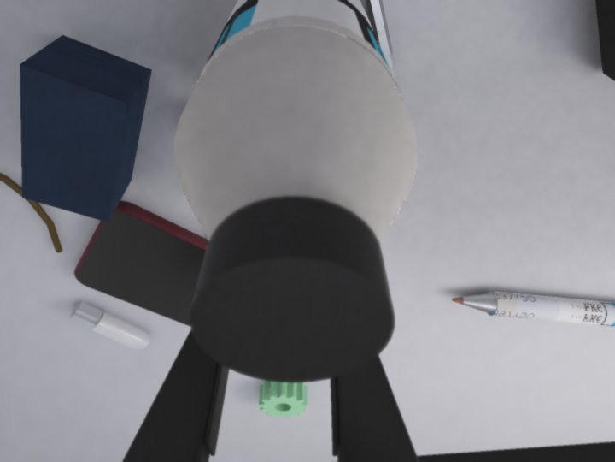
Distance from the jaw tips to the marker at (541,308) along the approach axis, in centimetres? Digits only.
8.7

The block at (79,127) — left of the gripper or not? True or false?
true

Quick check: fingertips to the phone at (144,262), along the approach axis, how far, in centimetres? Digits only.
8.8

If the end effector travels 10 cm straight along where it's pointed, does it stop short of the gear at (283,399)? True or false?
false

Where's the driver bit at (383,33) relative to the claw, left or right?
right

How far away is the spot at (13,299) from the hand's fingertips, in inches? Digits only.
9.4

